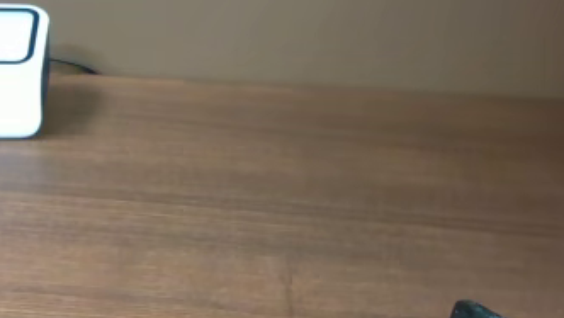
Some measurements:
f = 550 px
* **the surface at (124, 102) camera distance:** 55 centimetres.
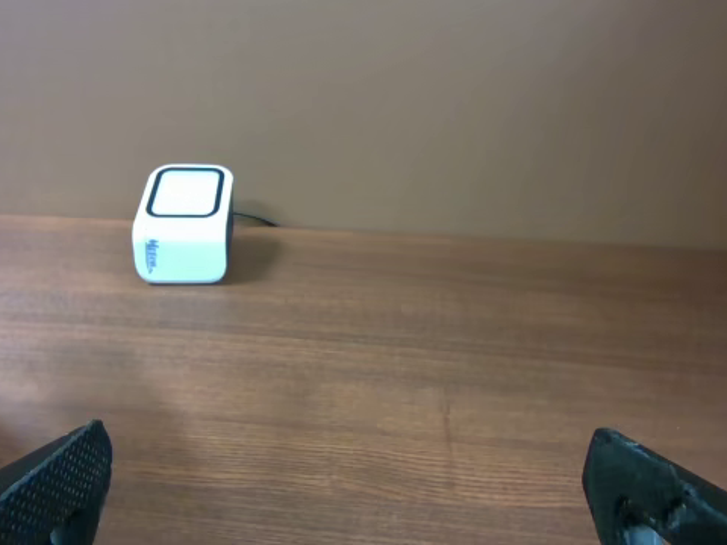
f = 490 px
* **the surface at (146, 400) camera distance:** 34 centimetres.
